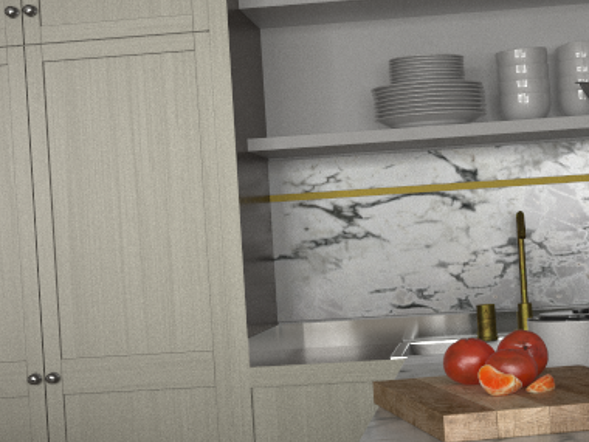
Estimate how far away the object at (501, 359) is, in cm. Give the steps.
Edges: (445, 371), (547, 354)
Actual span ≈ 12.6 cm
Span in the image = sqrt((547 - 445)^2 + (371 - 354)^2) = 103 px
Focal length ≈ 1370 px
Depth = focal length * actual span / span in the image = 1370 * 12.6 / 103 = 167.6 cm
